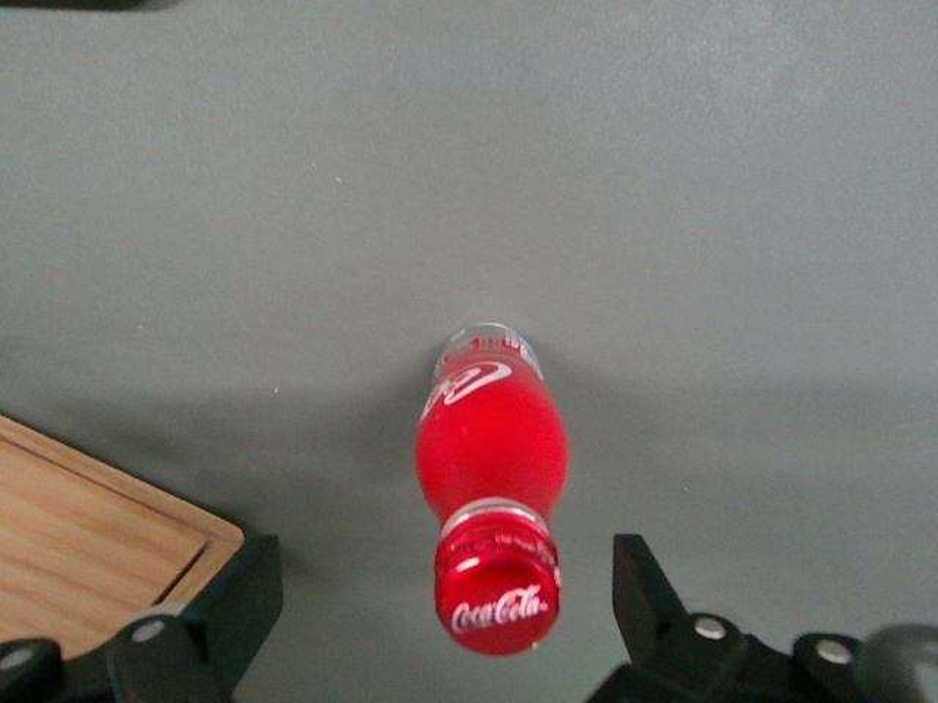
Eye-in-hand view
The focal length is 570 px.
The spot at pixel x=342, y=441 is 0.000 m above the work surface.
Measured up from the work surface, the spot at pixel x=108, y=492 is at 0.026 m.
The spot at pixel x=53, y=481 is 0.036 m above the work surface.
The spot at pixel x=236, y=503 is 0.000 m above the work surface.
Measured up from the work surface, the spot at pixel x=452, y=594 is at 0.185 m.
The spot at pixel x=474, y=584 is 0.185 m above the work surface.
